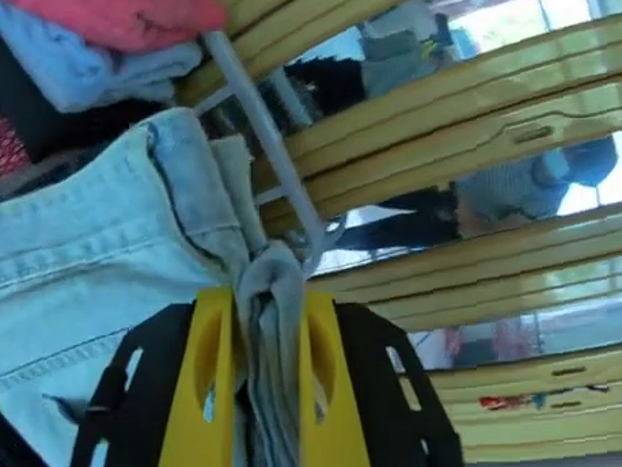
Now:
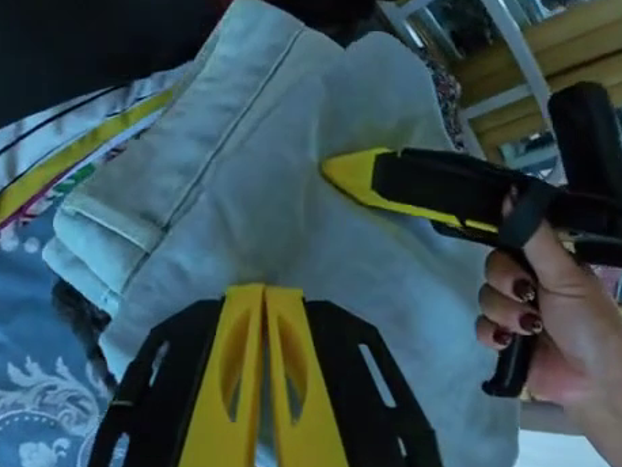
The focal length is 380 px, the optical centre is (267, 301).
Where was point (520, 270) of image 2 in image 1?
moved
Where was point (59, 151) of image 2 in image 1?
out of view
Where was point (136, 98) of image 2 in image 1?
out of view
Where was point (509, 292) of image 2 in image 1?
moved
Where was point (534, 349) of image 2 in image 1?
moved
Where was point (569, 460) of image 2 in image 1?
out of view
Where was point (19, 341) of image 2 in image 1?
out of view
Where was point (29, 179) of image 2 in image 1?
out of view
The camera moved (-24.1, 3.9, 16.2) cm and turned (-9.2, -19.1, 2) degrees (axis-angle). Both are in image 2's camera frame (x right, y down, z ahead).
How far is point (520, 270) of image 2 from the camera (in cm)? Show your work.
Match in image 1: it moved, so can't triangulate
Depth ≈ 15.6 cm
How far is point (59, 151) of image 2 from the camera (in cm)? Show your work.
Match in image 1: out of view, so can't triangulate
Depth ≈ 27.1 cm
